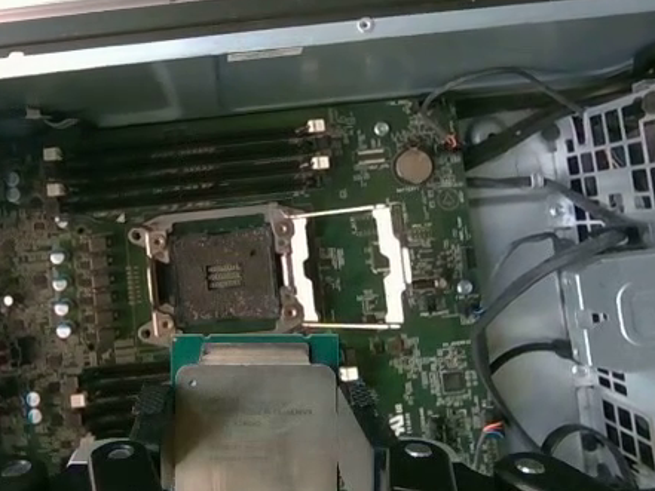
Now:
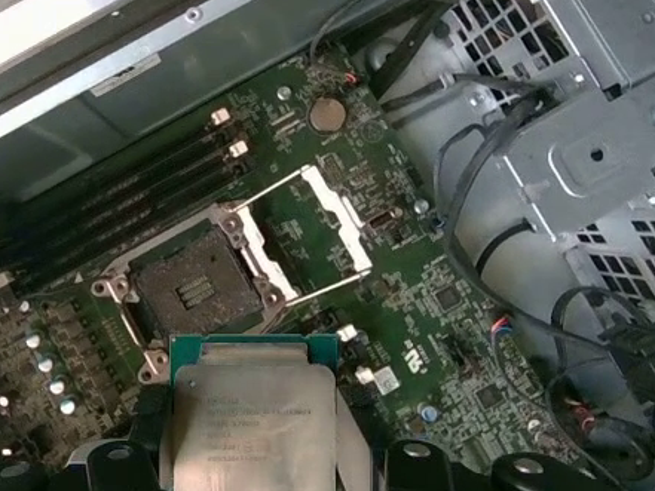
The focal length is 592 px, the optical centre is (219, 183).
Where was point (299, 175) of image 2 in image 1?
[368, 211]
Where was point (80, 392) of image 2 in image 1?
[79, 322]
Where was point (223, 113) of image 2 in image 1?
[320, 124]
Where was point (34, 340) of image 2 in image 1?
[58, 257]
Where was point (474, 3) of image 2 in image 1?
[598, 120]
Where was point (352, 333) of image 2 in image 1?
[354, 376]
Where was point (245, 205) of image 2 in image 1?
[304, 217]
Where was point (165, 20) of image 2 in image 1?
[336, 19]
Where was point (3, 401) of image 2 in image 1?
[8, 300]
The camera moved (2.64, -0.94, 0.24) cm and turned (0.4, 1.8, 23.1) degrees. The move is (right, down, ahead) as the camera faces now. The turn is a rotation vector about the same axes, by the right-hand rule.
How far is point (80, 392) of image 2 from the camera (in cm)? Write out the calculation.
Same point in image 1: (79, 322)
Lens distortion: small
With the camera's turn undone = (79, 322) rotated by (-0.4, -1.8, -23.1) degrees = (127, 375)
Shift in x = 127 − 80 = 47 px
Pixels from centre = 127 − 219 = -92 px
Depth = (focal length × move right − pixels from centre × move ahead) / shift = (592 × 2.64 − (-92) × 0.24) / 47 = (1562.88 − (-22.08)) / 47 = 1584.96 / 47 = 33.7 cm
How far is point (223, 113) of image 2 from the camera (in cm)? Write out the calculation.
Same point in image 1: (320, 124)
Lens distortion: small
With the camera's turn undone = (320, 124) rotated by (-0.4, -1.8, -23.1) degrees = (271, 97)
Shift in x = 271 − 223 = 48 px
Pixels from centre = 271 − 219 = 52 px
Depth = (focal length × move right − pixels from centre × move ahead) / shift = (592 × 2.64 − 52 × 0.24) / 48 = (1562.88 − 12.48) / 48 = 1550.4 / 48 = 32.3 cm
